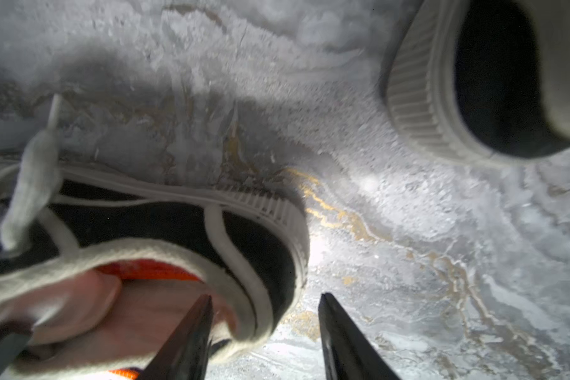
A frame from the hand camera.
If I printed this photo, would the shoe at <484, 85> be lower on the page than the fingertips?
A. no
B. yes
A
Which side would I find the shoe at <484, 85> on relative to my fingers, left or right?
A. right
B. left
A
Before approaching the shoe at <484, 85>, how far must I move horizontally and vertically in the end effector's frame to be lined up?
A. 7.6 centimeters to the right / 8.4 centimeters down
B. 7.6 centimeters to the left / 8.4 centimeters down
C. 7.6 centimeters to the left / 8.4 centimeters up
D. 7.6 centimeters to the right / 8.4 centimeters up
D
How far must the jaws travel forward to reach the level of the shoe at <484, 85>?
1.9 centimeters.
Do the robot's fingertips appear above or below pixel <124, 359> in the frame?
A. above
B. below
A
